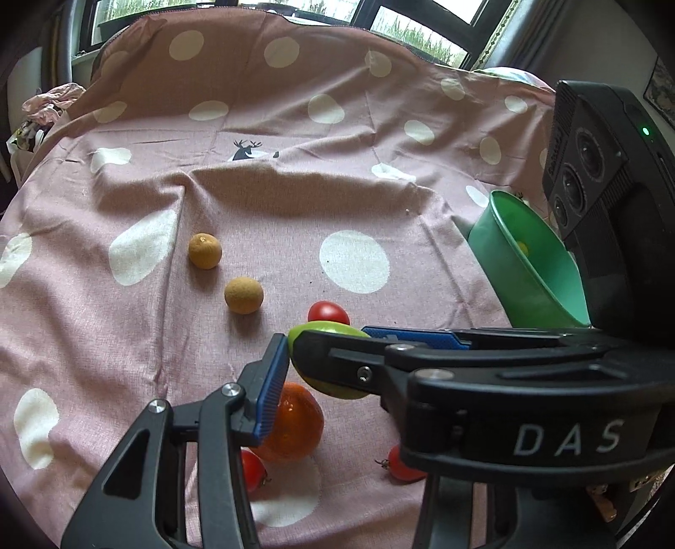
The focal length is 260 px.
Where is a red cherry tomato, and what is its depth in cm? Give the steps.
Position in the image: (322, 309)
Endpoints: (309, 310), (346, 313)
Apparent size = √((346 - 309)² + (313 - 310)²) = 37 px
True size ≈ 2.5 cm
Depth = focal length · true size / apparent size = 260 · 2.5 / 37 = 17.6 cm
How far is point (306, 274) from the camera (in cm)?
20.8
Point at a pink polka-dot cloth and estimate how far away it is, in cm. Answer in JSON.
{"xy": [310, 191], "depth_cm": 24.0}
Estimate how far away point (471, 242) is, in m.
0.26
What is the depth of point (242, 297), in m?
0.16
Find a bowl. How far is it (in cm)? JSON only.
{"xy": [533, 275], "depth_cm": 17.6}
